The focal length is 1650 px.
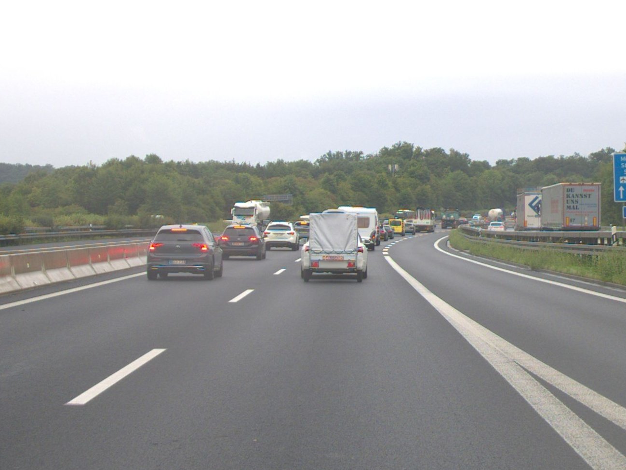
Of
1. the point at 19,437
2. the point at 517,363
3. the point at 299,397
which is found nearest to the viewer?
the point at 19,437

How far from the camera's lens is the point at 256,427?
484 inches

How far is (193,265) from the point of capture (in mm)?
42677

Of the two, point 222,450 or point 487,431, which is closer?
point 222,450

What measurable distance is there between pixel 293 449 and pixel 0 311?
1757 centimetres

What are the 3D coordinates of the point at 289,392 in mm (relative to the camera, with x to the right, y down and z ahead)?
(-209, 1408, 14878)

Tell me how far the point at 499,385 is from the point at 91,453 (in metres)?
5.83

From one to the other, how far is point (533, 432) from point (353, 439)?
57.3 inches

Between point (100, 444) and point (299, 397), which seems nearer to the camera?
point (100, 444)

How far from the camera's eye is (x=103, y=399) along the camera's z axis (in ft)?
46.6

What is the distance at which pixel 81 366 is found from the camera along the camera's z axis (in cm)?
1740

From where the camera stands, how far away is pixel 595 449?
11191 mm

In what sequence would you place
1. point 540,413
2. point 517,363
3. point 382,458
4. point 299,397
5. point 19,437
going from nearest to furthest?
1. point 382,458
2. point 19,437
3. point 540,413
4. point 299,397
5. point 517,363

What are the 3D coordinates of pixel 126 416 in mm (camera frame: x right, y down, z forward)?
(-1462, 1413, 13005)

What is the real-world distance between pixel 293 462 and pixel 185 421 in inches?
97.3

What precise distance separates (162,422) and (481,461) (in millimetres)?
2981

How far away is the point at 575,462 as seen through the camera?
1058 cm

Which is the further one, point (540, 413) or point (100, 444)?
point (540, 413)

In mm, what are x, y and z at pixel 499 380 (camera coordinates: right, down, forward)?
(1822, 1406, 16103)

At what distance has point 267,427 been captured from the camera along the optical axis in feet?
41.0

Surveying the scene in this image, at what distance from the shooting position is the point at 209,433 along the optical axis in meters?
11.9

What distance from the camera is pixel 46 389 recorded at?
49.8ft

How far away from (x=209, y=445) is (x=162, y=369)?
19.0 ft
